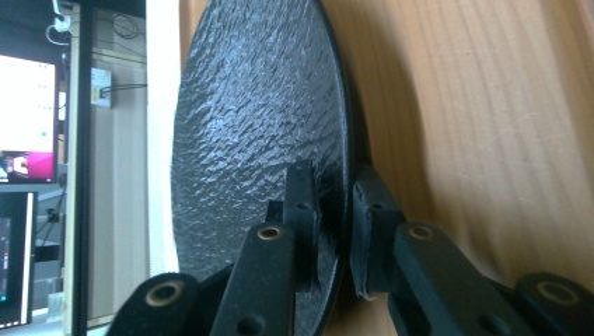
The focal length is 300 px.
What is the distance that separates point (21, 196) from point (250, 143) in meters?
1.773

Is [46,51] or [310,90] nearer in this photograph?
[310,90]

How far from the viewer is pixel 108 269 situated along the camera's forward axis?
4.098 feet

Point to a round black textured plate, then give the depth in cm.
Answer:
[252,133], 18.2 cm

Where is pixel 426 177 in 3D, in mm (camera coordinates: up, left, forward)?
(-3, -41, 94)

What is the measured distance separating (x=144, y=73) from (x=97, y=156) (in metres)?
0.467

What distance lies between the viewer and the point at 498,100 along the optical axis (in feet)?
0.258

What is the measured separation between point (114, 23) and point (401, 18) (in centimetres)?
174.8

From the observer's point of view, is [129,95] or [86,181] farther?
[129,95]

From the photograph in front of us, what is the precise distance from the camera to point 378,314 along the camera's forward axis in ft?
0.294

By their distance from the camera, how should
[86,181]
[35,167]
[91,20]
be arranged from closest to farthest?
[86,181] < [91,20] < [35,167]

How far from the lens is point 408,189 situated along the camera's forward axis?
99 mm

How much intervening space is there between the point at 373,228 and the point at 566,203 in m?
0.043

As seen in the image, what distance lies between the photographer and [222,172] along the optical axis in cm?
21.3

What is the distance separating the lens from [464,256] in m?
0.061

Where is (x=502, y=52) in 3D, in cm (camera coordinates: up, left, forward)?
(3.0, -5.3, 7.8)

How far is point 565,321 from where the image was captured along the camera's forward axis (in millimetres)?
49

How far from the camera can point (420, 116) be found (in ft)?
0.316
